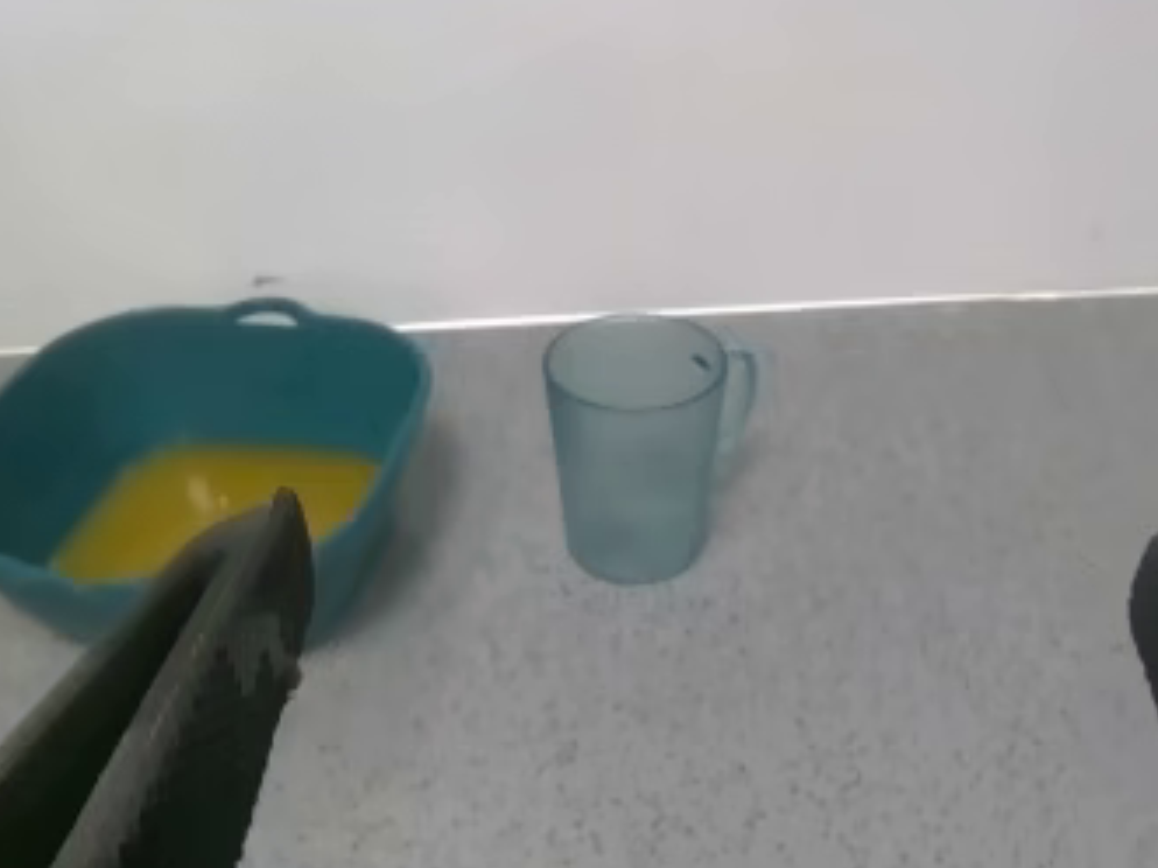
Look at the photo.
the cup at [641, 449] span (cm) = 12.9
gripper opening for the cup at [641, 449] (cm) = 8.0
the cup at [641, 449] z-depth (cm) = 50.6
